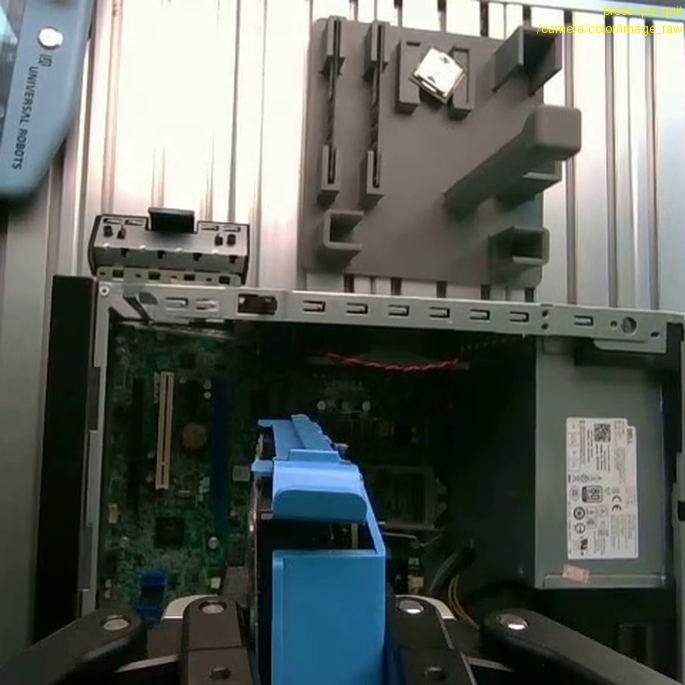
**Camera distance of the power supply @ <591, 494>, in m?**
0.311

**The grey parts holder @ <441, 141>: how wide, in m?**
0.201

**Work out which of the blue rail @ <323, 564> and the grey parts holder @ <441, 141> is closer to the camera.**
blue rail

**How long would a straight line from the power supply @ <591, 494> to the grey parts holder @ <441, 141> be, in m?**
0.308

